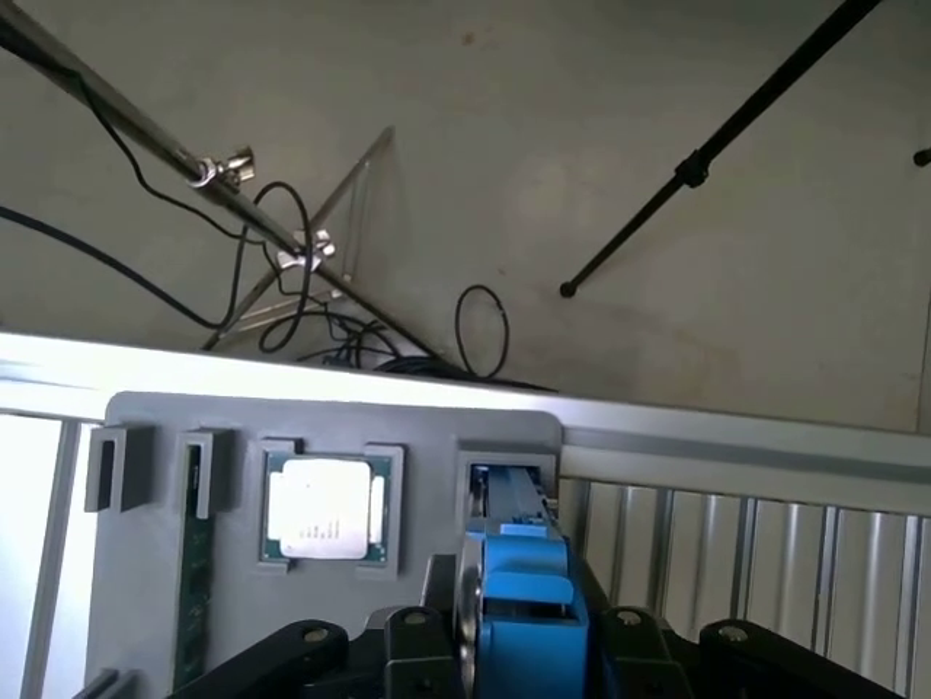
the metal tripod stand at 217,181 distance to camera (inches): 17.9
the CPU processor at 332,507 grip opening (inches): 2.1
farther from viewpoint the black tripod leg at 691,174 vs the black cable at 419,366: black cable
